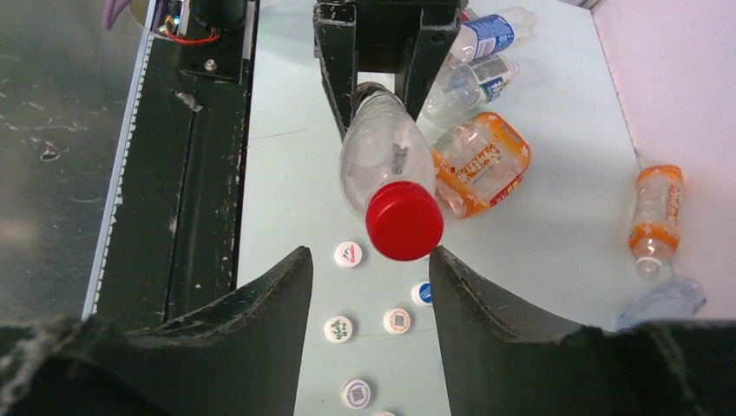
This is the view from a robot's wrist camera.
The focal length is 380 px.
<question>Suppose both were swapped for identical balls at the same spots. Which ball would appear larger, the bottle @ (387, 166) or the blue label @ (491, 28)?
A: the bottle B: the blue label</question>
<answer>A</answer>
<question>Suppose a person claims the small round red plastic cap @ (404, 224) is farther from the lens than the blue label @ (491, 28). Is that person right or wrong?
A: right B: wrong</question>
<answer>B</answer>
